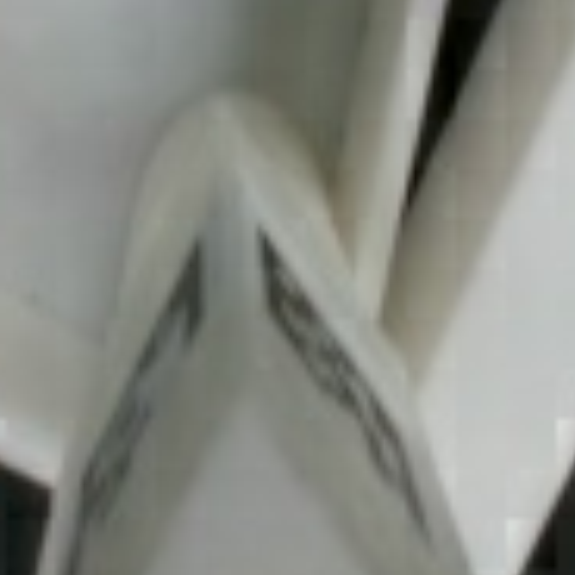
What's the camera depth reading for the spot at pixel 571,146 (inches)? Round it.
5 inches

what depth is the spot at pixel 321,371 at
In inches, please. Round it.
3 inches

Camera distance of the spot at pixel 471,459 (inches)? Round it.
5 inches

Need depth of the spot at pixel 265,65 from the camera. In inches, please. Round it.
6 inches

